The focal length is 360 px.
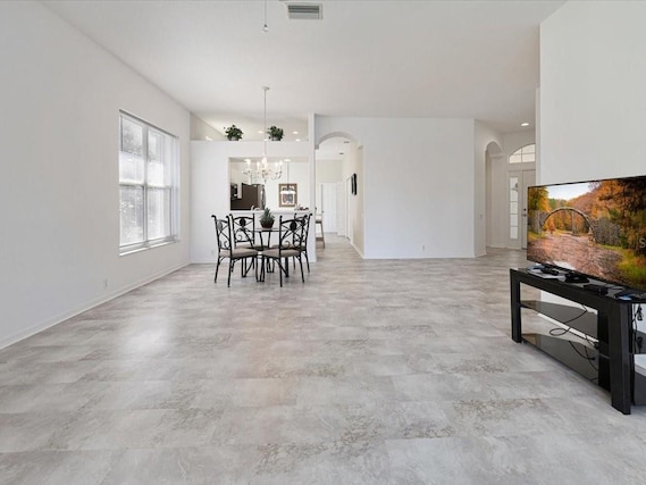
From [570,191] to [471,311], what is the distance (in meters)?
1.68

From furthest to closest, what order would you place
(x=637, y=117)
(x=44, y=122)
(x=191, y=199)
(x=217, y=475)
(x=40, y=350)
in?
(x=191, y=199)
(x=44, y=122)
(x=40, y=350)
(x=637, y=117)
(x=217, y=475)

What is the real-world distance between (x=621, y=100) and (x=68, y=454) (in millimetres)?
3815

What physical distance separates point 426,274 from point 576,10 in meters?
3.82

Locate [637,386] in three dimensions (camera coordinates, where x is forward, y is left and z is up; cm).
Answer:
(192, -171, -78)

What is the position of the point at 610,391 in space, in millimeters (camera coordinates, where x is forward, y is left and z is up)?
(1945, -1581, -818)

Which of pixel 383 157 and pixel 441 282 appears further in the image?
pixel 383 157

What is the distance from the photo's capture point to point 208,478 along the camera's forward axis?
1.41 meters

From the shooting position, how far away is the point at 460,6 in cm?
335

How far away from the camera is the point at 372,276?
5718mm

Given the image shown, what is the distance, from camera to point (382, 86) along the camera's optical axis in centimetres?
561

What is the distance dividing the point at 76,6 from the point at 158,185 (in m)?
3.02

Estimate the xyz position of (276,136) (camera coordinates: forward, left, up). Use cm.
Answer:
(729, 93, 212)

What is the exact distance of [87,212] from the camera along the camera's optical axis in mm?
3968

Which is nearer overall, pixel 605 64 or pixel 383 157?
pixel 605 64

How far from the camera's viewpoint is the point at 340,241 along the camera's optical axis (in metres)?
11.8

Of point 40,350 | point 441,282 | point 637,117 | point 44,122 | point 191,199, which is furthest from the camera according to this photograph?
point 191,199

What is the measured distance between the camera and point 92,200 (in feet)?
13.3

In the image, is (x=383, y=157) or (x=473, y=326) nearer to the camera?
(x=473, y=326)

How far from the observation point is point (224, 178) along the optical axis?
23.7 feet

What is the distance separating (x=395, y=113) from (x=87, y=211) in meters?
5.61

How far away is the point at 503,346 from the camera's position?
2.70 m

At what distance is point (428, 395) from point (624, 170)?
6.86ft
